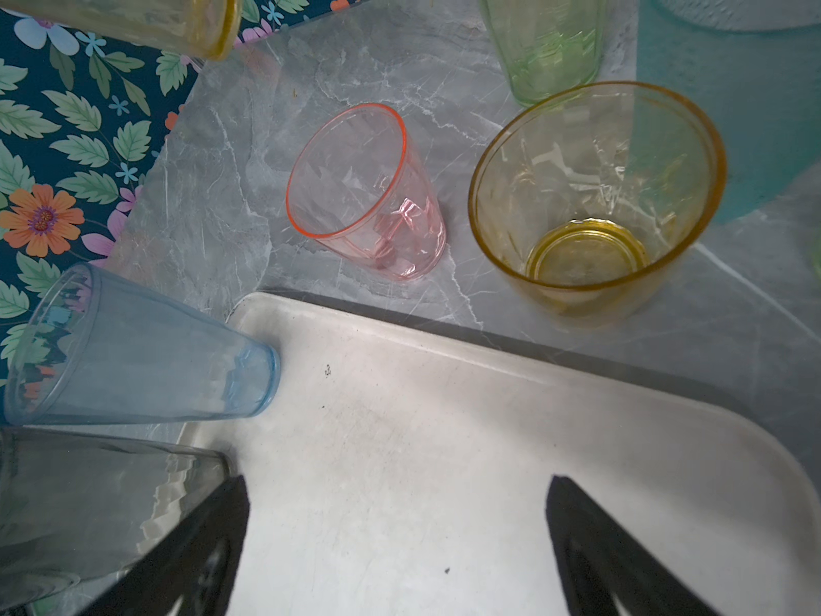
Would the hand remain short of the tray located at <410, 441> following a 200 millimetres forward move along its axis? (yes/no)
No.
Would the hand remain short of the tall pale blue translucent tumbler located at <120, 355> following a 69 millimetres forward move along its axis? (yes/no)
Yes.
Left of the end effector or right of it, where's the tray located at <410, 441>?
Right.
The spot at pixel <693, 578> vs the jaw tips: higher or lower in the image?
Lower.
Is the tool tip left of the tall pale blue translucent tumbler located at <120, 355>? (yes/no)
No.
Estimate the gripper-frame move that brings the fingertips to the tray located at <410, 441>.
13 millimetres to the right / 87 millimetres down / 94 millimetres forward.
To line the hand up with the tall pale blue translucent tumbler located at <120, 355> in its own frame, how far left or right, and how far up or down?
144 millimetres to the left / 22 millimetres down.
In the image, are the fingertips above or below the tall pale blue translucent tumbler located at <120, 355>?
Below.
